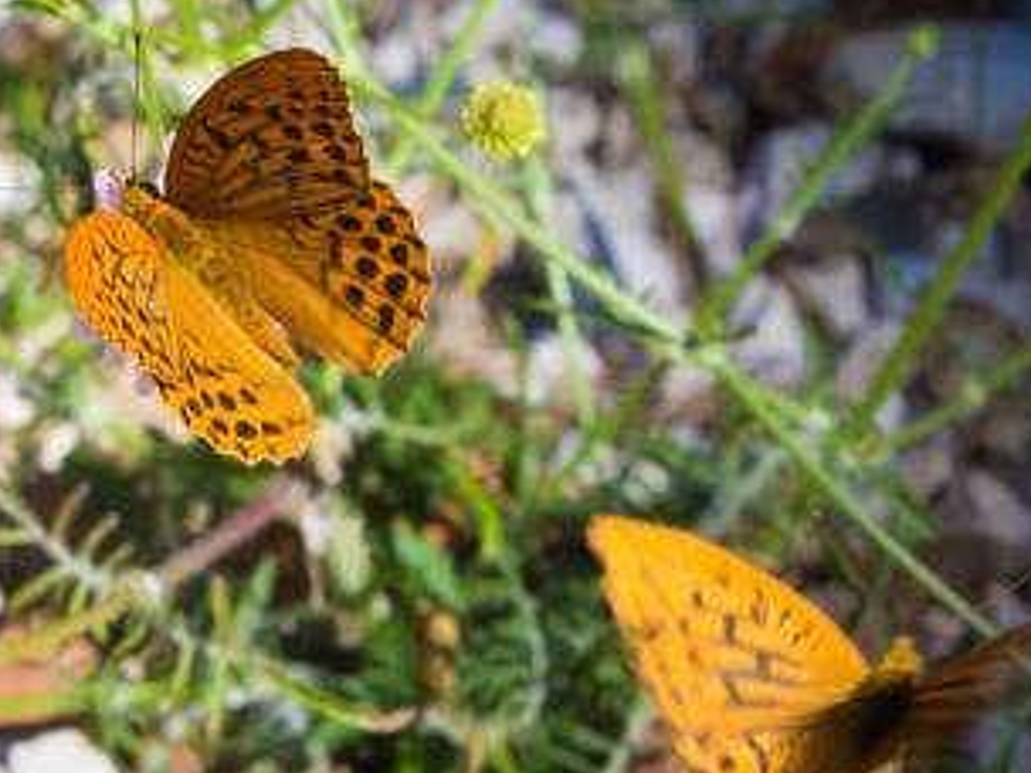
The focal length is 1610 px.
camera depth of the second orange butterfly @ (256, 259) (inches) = 8.2
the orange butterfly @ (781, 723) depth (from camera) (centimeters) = 18.1
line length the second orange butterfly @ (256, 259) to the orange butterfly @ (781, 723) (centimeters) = 8.5
